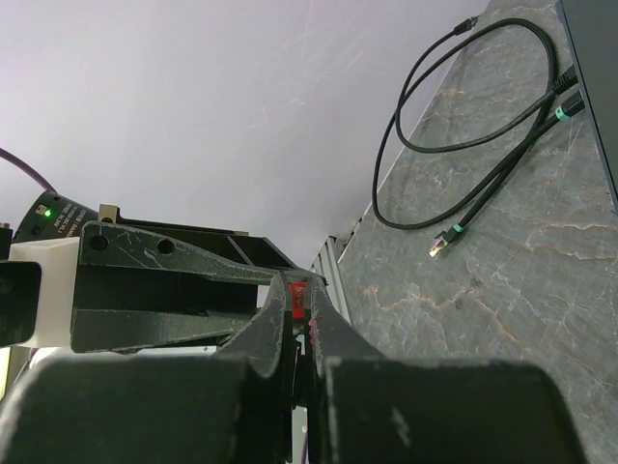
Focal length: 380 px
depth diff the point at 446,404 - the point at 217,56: -53.0 cm
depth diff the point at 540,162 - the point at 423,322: -7.5 cm
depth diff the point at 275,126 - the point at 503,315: 31.8 cm
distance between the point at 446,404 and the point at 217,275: 16.1 cm
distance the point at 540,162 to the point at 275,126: 41.0 cm
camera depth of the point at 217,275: 18.2 cm
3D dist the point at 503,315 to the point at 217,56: 51.1 cm
